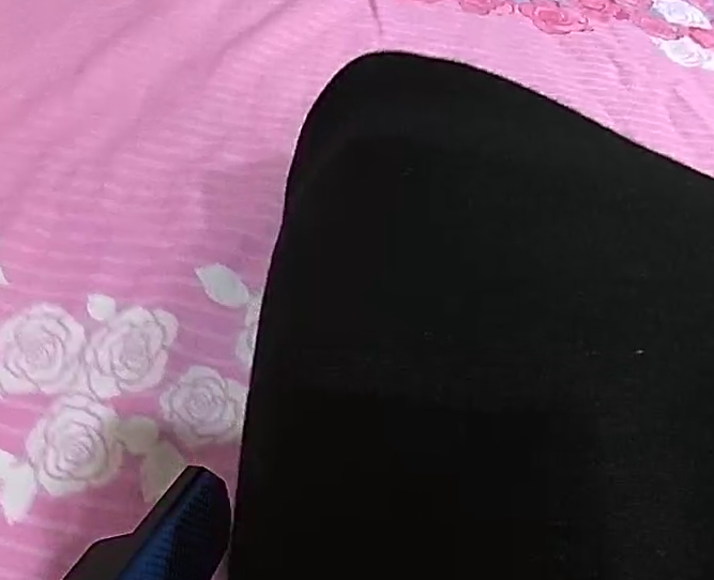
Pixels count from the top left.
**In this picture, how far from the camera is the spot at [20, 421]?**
13.3 centimetres.

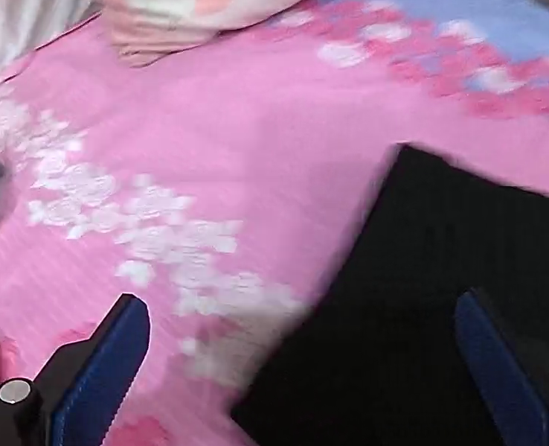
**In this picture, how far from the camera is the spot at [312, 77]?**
32.1 centimetres.

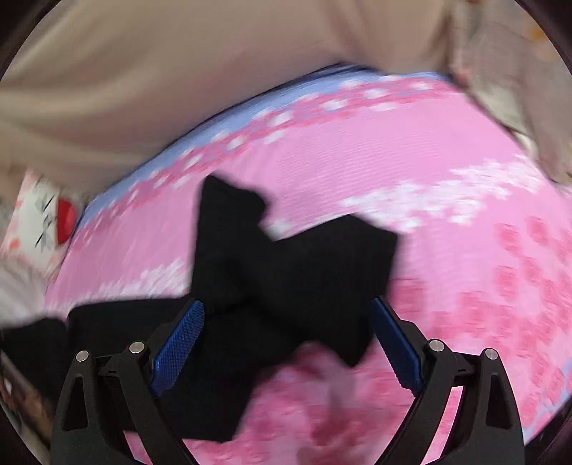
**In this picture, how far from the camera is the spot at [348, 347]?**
13.4 centimetres.

